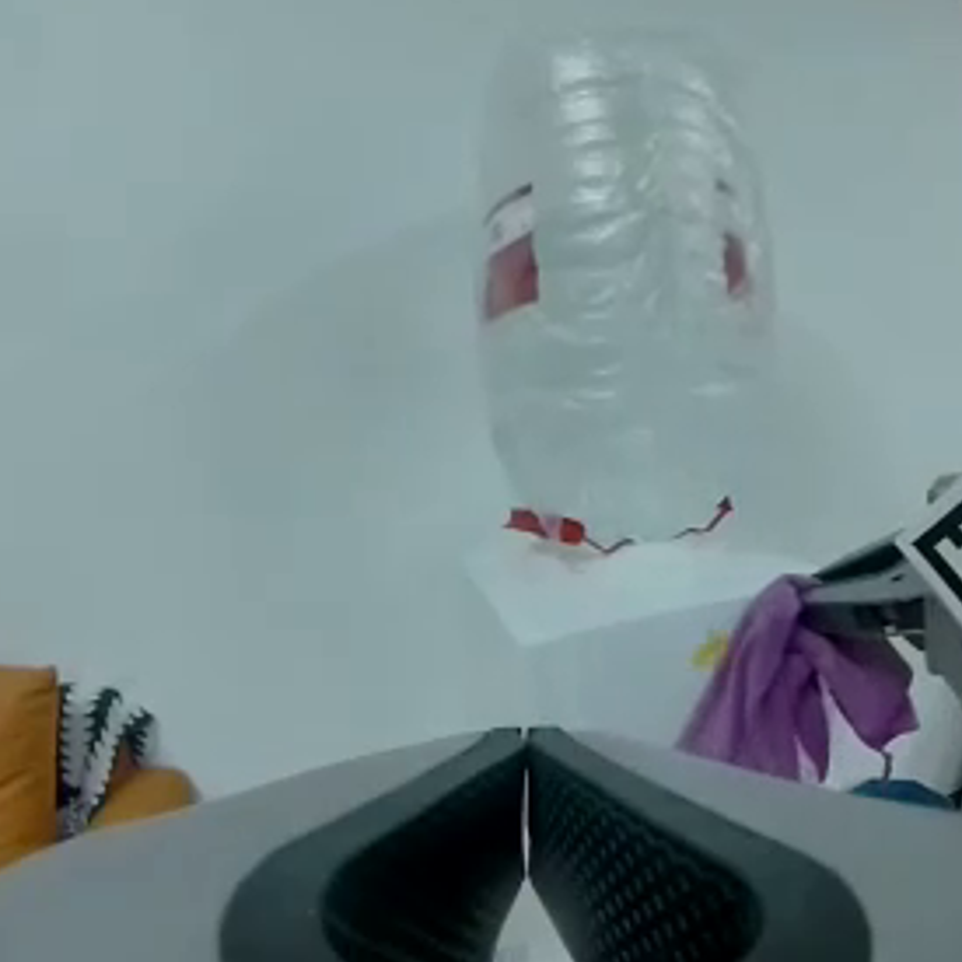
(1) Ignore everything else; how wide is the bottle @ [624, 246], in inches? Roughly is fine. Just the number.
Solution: 9
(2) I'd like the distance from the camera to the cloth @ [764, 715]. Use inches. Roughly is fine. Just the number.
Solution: 13
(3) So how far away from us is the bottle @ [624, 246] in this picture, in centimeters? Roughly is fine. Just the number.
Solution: 38
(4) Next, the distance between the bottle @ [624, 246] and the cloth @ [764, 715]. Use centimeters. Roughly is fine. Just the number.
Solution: 36
